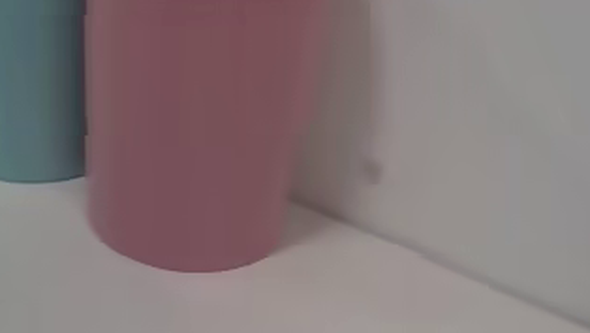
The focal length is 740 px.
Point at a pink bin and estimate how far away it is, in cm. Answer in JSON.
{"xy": [205, 40], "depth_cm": 41.3}
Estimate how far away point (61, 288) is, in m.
0.477
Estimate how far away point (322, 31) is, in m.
0.461
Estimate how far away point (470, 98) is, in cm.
49.4
